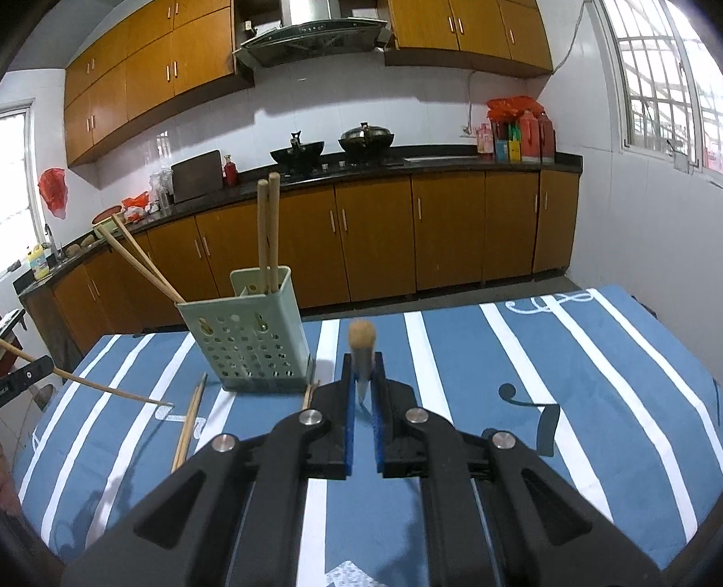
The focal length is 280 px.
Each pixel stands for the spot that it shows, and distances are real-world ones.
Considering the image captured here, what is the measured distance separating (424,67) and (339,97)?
643 mm

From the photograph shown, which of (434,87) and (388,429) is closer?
(388,429)

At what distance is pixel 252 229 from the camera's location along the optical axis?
1.354 m

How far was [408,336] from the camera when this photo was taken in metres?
0.405

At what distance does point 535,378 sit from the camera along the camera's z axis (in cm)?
29.7

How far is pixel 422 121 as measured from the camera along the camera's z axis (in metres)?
1.637

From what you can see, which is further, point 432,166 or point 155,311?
point 155,311

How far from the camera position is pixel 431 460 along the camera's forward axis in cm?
5.6

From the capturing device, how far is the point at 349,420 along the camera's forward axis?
0.076 meters

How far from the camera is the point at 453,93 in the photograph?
5.048 ft

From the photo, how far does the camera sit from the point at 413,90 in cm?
152.8

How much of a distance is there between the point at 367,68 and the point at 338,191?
1.030m

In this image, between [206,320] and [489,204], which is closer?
[206,320]

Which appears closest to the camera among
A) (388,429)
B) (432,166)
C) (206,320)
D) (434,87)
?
(388,429)

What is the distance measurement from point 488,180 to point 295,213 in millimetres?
1033

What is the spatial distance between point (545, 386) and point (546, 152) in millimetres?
1874

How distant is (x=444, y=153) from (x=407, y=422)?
6.689 ft

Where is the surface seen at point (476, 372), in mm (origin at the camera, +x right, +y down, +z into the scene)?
(145, 100, 326)

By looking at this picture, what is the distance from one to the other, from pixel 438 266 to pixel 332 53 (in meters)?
1.569

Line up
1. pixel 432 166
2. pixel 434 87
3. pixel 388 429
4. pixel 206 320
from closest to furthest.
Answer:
pixel 388 429, pixel 206 320, pixel 432 166, pixel 434 87

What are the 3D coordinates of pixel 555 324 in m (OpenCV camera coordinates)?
(0.316, 0.051, 0.379)

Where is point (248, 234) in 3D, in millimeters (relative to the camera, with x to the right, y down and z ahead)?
(-590, -306, 1366)

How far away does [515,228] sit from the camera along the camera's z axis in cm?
146.1
